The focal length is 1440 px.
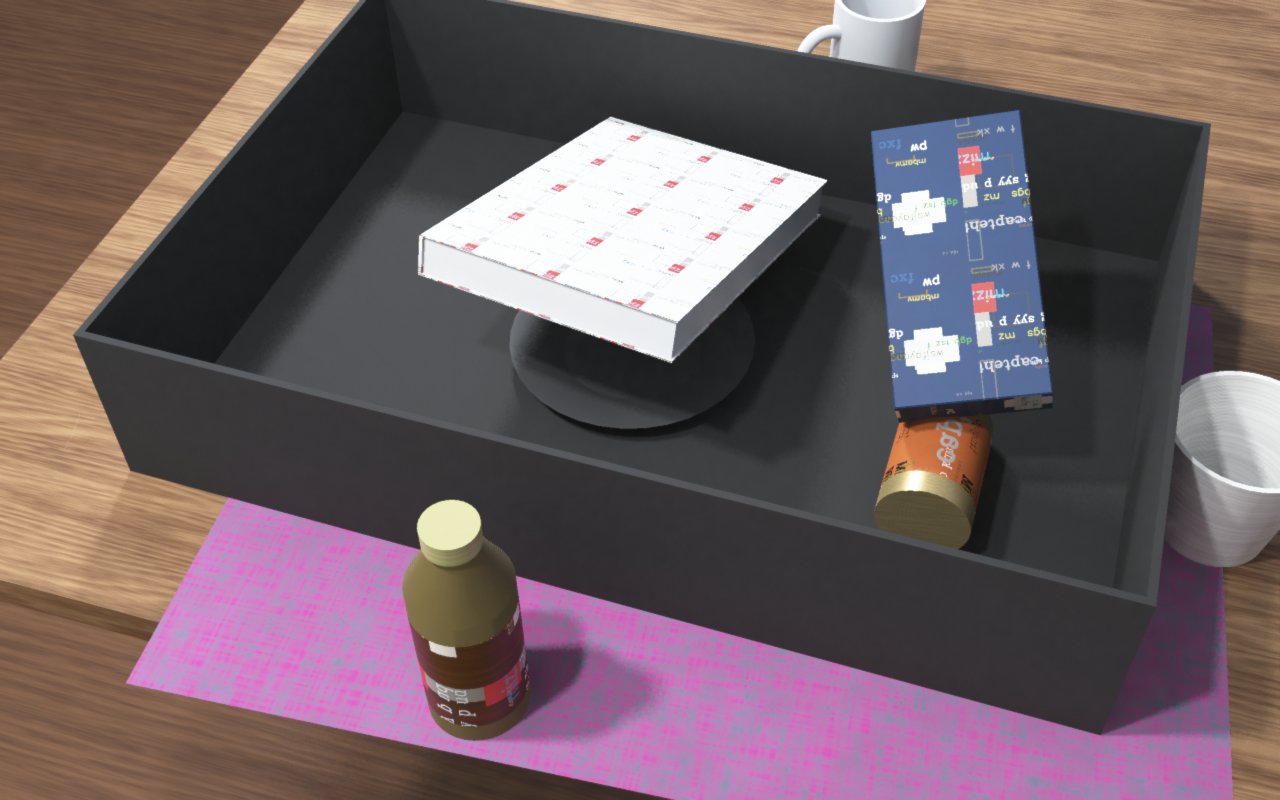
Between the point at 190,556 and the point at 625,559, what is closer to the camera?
the point at 625,559

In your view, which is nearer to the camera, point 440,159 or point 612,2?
point 440,159

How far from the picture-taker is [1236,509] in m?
0.794

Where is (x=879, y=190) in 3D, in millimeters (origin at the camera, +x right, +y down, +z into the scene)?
(144, -126, 866)

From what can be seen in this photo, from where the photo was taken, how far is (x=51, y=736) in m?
1.652

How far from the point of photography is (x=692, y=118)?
1.070 meters

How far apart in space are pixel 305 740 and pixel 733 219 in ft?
3.228

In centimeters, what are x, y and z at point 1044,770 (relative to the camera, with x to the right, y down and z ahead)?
(21.3, 19.5, 75.9)

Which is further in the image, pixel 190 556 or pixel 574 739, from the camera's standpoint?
pixel 190 556

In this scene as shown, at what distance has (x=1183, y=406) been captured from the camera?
836 millimetres

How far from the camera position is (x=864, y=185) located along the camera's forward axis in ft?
3.485

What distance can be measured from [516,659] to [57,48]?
2.247 meters

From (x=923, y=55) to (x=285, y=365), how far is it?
0.597 m

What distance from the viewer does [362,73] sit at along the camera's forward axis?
1.078m

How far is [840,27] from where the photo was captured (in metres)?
1.067

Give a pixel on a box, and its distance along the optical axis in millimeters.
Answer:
(960, 269), 841 millimeters

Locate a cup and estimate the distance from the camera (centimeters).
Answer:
[1235, 450], 86.5 centimeters

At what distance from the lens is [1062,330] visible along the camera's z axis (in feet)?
3.212

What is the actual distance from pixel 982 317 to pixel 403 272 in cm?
41.8
